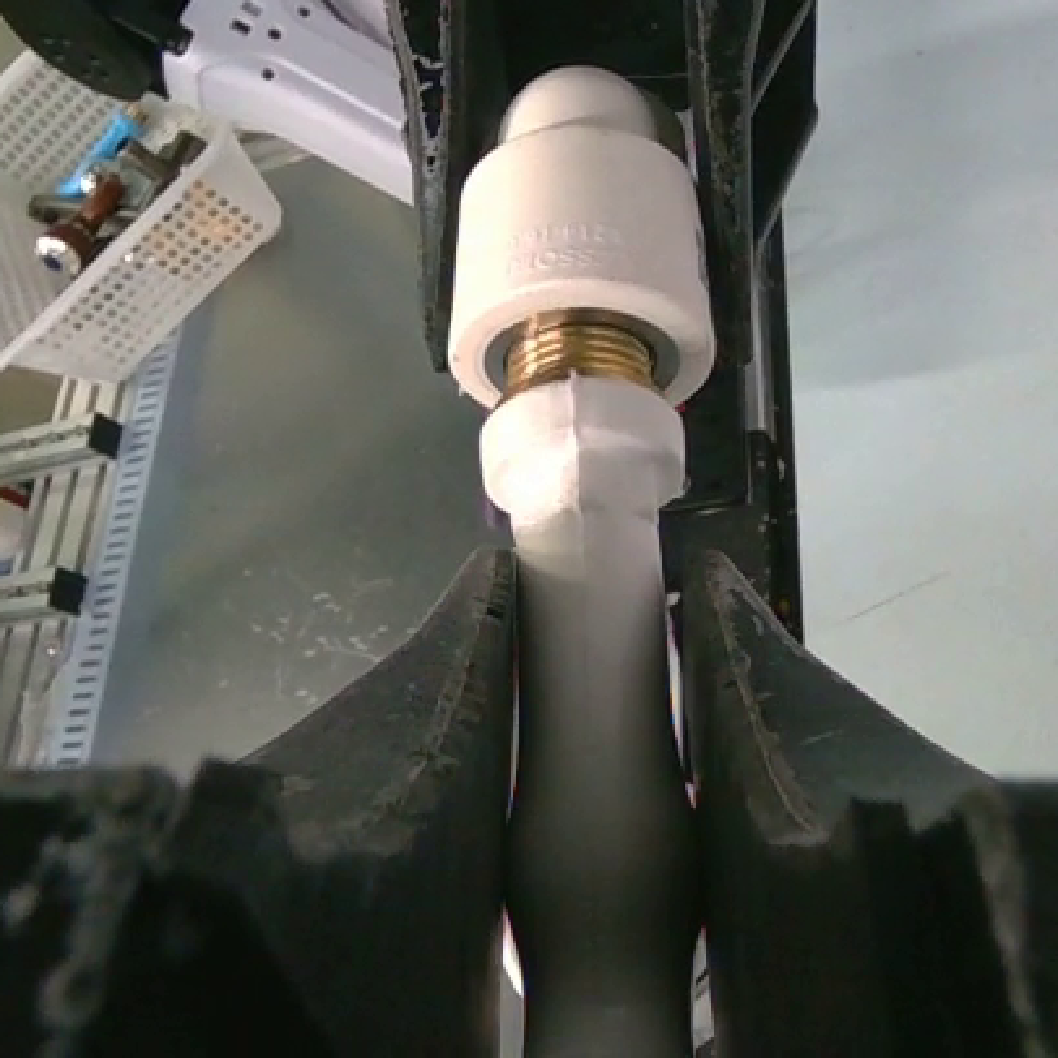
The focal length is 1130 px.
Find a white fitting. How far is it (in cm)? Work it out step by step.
Pixel: (574, 212)
Endpoints: (460, 238), (700, 234)
Apparent size = √((700 - 460)² + (238 - 234)²) = 240 px
True size ≈ 3.4 cm
Depth = focal length · true size / apparent size = 1130 · 3.4 / 240 = 16.0 cm
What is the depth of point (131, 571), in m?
0.78
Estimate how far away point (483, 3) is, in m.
0.19
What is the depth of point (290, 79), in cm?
49.0
